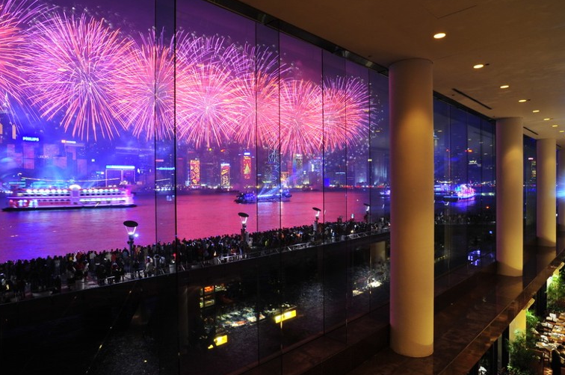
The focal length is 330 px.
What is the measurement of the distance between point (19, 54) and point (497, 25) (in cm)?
731

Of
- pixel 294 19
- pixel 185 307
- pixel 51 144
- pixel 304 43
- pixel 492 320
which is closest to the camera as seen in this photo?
pixel 294 19

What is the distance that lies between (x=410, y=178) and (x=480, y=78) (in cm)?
249

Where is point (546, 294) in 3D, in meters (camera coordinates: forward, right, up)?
(13.94, 10.82, -4.41)

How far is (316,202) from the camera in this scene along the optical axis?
42229mm

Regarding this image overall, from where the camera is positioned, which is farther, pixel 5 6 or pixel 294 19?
pixel 5 6

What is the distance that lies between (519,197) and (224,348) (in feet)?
30.0

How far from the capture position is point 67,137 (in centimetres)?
1121

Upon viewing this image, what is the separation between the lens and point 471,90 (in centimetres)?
663

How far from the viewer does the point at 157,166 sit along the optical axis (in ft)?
13.5

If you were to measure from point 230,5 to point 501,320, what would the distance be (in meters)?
7.64

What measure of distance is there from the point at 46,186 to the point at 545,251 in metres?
21.0

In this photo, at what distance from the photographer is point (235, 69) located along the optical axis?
7.00 metres

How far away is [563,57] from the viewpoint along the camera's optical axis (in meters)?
4.92

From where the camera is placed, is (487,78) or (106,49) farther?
(106,49)

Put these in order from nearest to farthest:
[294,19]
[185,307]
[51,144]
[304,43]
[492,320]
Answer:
[294,19] < [304,43] < [492,320] < [185,307] < [51,144]

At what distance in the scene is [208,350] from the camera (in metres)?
5.20

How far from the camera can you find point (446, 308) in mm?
7210

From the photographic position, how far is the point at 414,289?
508 centimetres

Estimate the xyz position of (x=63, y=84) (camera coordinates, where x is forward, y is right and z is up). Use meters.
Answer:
(7.76, -5.27, 2.46)

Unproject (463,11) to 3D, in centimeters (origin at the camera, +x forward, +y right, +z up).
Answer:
(349, 186, 182)

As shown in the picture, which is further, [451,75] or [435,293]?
[435,293]

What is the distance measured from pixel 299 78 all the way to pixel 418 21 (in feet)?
13.6
